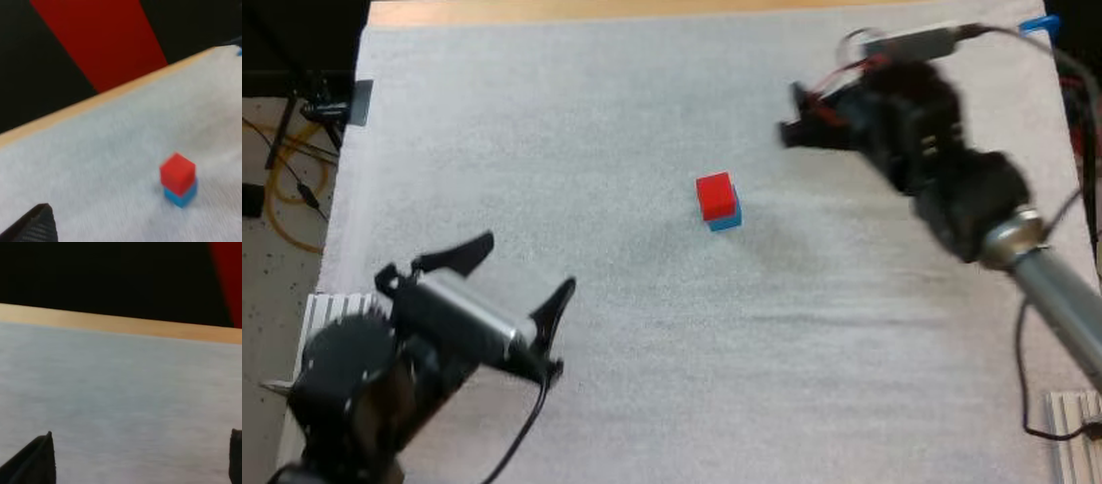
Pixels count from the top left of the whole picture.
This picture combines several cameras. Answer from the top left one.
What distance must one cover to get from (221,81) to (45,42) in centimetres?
52.4

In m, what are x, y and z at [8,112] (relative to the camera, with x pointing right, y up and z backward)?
(-0.350, 0.027, -0.989)

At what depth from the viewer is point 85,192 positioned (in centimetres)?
52.3

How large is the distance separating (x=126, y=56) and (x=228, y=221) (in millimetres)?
765

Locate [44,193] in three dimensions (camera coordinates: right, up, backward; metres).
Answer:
(-0.129, -0.124, -0.534)

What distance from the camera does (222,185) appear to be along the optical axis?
19.64 inches

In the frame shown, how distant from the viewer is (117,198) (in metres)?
0.506

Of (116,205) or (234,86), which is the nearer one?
(116,205)

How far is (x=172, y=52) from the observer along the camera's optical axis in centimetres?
118.5

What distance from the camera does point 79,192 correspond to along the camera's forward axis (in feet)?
1.723

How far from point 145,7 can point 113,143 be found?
0.604 meters

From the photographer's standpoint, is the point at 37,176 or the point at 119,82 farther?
the point at 119,82

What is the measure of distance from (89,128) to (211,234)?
330mm

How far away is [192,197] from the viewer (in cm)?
48.1

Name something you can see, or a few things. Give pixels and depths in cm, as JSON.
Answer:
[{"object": "blue cube", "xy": [182, 195], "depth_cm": 44.8}, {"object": "red cube", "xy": [178, 173], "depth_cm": 43.0}]

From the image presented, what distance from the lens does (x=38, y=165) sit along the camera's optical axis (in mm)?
586

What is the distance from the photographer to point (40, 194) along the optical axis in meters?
0.532

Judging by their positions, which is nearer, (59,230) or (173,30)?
(59,230)
